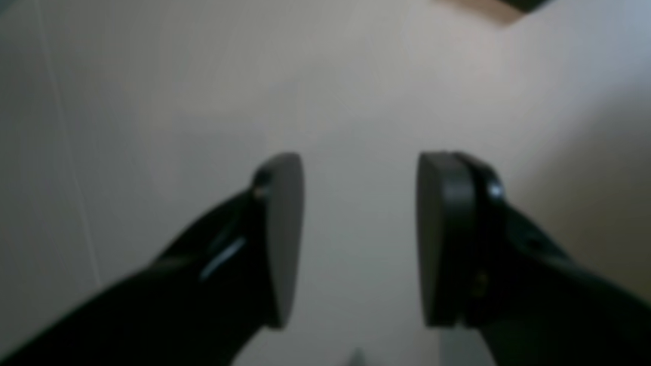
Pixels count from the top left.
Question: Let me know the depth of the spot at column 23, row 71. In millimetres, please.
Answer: 327 mm

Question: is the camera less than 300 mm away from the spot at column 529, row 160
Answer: yes

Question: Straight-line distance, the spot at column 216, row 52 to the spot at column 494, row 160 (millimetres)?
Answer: 168 mm

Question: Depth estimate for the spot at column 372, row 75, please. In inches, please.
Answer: 7.6 in

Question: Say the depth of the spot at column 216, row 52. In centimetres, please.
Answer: 24.5 cm

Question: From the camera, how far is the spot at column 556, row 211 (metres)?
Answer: 0.138 m

